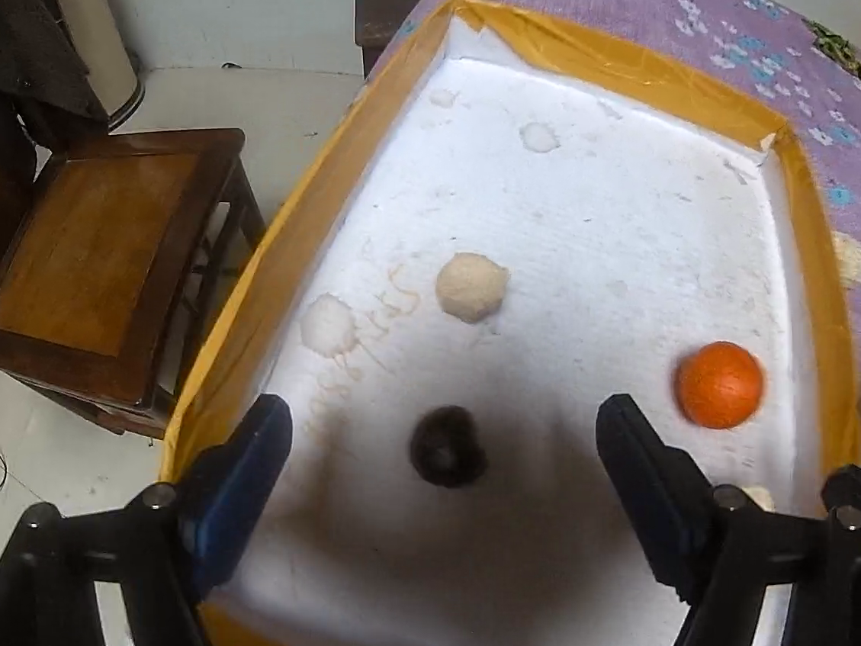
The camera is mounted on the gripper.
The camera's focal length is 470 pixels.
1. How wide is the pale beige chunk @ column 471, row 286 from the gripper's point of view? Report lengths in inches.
1.0 in.
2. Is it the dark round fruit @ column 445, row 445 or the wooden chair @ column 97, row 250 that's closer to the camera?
The dark round fruit.
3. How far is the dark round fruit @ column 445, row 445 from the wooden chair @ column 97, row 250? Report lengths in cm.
60.2 cm.
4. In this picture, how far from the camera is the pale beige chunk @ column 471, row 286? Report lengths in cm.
16.1 cm.
